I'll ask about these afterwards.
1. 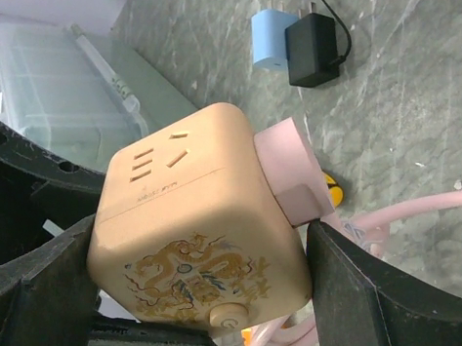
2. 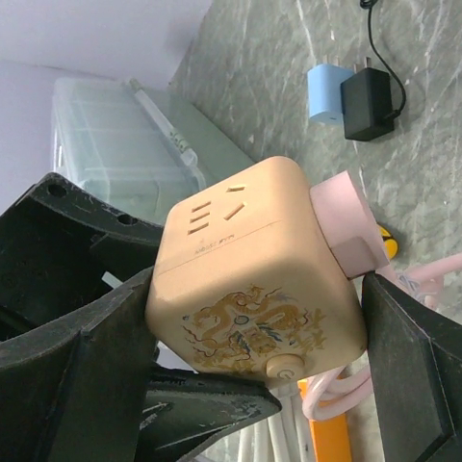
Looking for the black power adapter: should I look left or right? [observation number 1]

Right

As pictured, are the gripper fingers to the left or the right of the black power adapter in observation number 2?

Left

